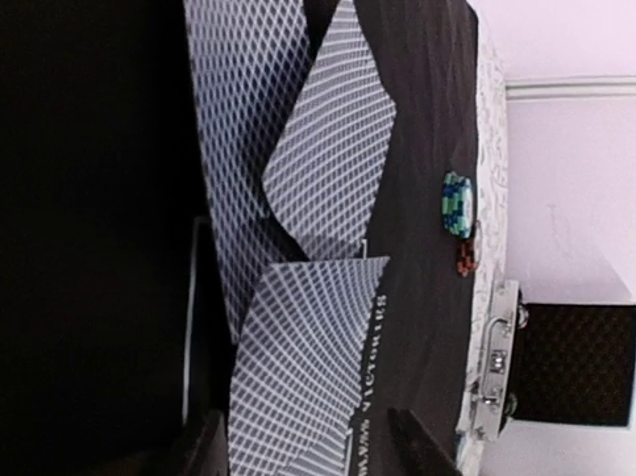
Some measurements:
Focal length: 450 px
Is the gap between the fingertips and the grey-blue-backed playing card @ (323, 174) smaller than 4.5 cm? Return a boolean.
False
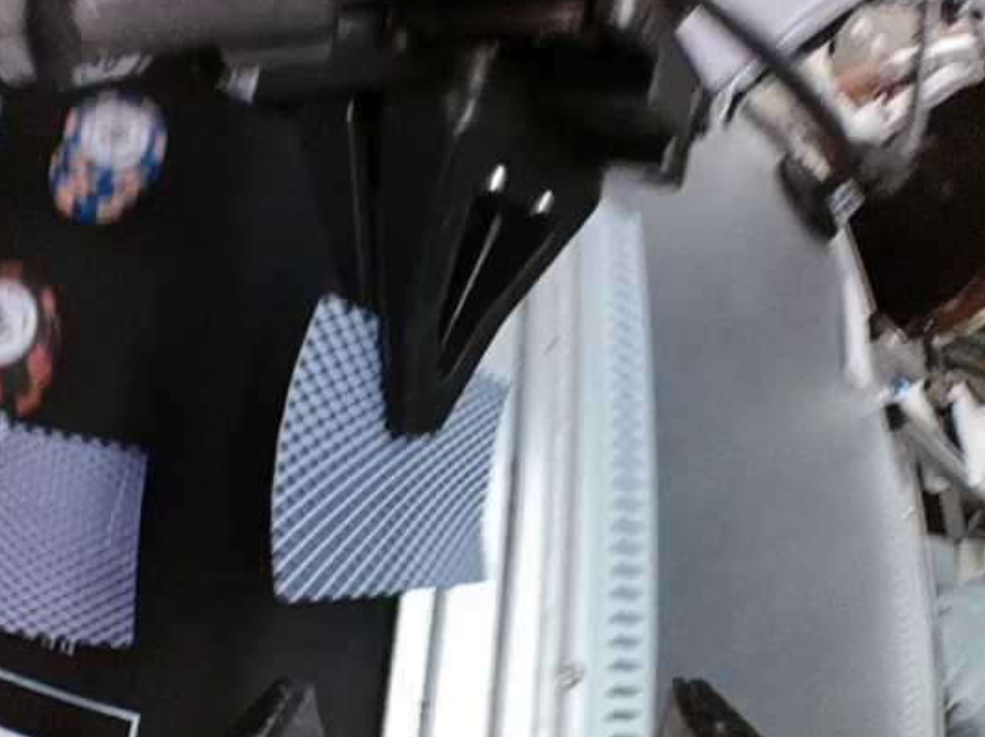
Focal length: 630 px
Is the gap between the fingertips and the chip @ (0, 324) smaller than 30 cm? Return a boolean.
True
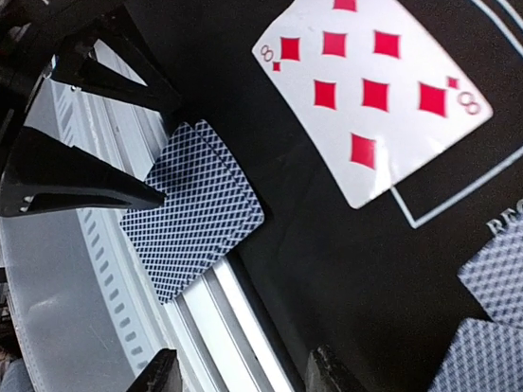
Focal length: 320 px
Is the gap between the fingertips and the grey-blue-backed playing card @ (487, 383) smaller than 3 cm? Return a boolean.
False
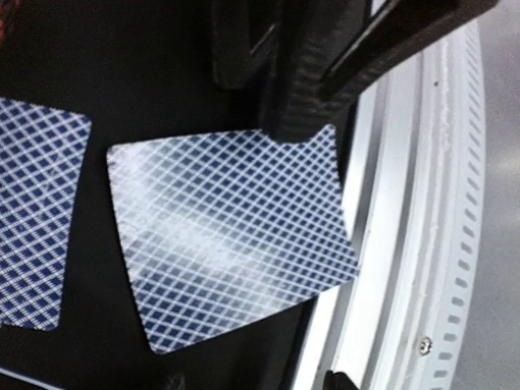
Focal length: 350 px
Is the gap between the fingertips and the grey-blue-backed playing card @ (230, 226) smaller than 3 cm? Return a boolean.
False
